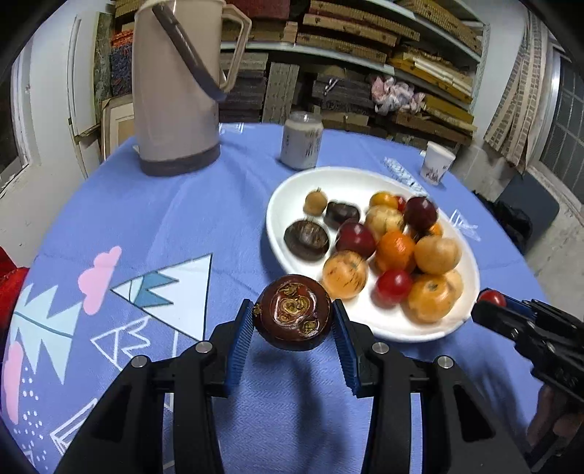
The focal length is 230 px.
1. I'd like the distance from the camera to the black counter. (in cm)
There isn't a black counter in this view.
2. What's farther from the viewpoint: the paper cup or the spot at (450, 324)?
the paper cup
3. i need the depth for the white plate at (288, 197)
(in cm)
25.2 cm
4. Guess how far the tall beige flask is from the lens. (in cm)
22.5 cm
